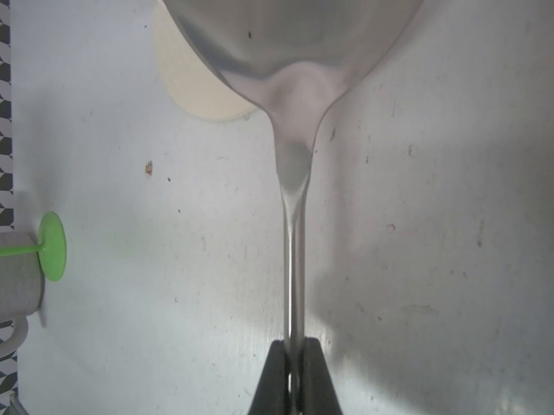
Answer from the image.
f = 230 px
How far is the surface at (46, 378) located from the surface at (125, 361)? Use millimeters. ~198 mm
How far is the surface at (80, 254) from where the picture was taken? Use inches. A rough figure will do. I'd say 9 in.
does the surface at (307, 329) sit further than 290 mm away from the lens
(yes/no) no
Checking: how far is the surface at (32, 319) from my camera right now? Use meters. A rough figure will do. That's 0.30 m.
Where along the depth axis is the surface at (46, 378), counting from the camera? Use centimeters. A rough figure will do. The camera is 28 cm from the surface at (46, 378).
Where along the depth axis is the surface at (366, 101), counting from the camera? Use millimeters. Roughly 101 mm.
